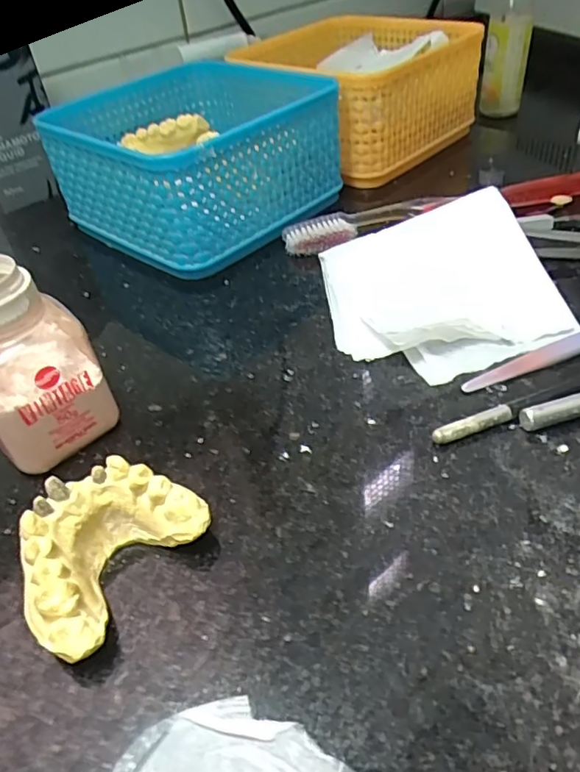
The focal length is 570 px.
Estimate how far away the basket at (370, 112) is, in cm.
39.7
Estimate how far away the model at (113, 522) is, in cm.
16.5
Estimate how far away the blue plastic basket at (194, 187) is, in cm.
33.1
